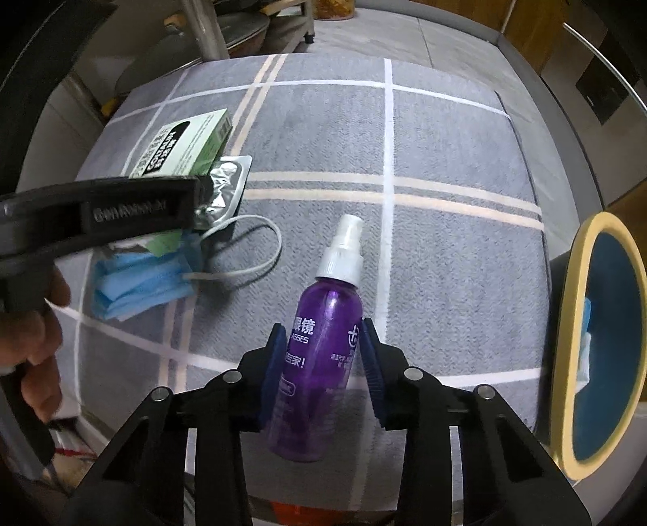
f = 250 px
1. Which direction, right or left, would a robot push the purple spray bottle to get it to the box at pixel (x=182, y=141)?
Left
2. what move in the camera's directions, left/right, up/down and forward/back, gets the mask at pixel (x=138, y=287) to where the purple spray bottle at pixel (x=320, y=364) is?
Right 10.6cm / down 3.0cm / back 1.4cm
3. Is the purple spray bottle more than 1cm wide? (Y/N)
Y
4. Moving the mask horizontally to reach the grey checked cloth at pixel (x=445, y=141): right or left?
Right
